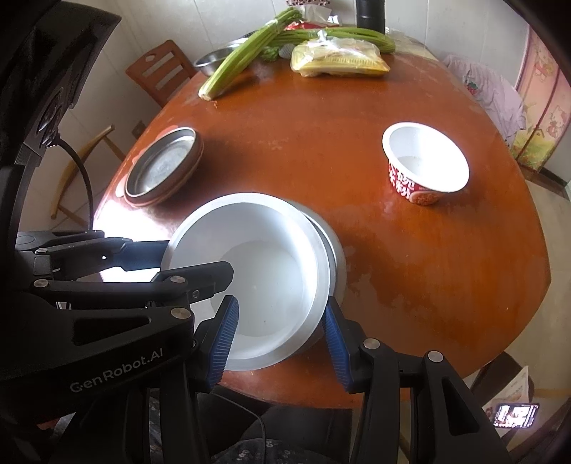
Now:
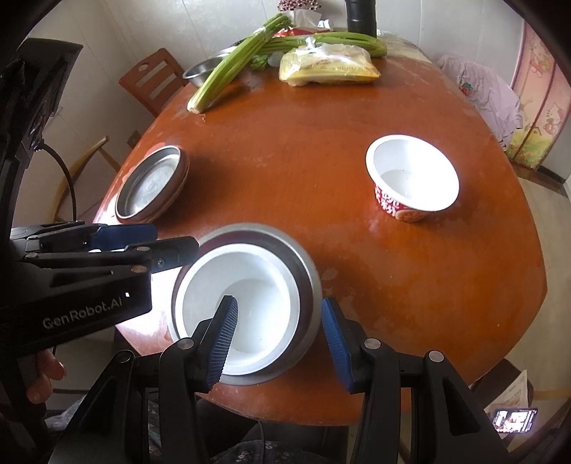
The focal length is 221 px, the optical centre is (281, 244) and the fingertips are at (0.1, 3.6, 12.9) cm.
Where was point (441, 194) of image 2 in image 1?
[454, 177]
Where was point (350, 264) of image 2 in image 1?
[367, 242]
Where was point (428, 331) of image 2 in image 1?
[442, 311]
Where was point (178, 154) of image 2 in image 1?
[193, 135]
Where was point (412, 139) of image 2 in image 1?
[424, 127]
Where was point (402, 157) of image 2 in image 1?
[414, 144]
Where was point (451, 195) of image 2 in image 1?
[463, 179]
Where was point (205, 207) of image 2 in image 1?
[219, 187]
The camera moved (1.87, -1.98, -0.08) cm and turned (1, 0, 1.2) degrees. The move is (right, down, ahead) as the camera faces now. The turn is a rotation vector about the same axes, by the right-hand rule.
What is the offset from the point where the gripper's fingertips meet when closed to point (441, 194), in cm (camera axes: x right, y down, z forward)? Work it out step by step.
Match in image 1: (454, 177)
Lens distortion: too large to triangulate
Depth ≈ 19.2 cm
Right of the camera ≈ 17.6 cm
Down from the camera ≈ -5.5 cm
Offset = (right, down, depth) - fingertips = (17.6, -5.5, 19.2) - (0.1, 3.6, 12.9) = (17.5, -9.1, 6.3) cm
Between the fingers? no
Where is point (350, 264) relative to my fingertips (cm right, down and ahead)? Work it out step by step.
Match in image 1: (367, 242)
Lens distortion: small
With the camera's turn undone = (367, 242) rotated by (-1, 0, -1.2) degrees = (367, 244)
Shift in y = 244 - 264 = -20 px
Pixels from centre = 244 - 244 = 0 px
Depth = (focal length · move down - pixels from centre · move ahead) / shift = (221 · (-1.98) - 0 · (-0.08)) / (-20) = (-437.58 - 0) / (-20) = -437.58 / (-20) = 21.9 cm
Right of the camera ≈ 7.0 cm
Down from the camera ≈ 2.1 cm
Offset = (right, down, depth) - fingertips = (7.0, 2.1, 21.9) - (0.1, 3.6, 12.9) = (6.9, -1.5, 9.0) cm
Between the fingers? no
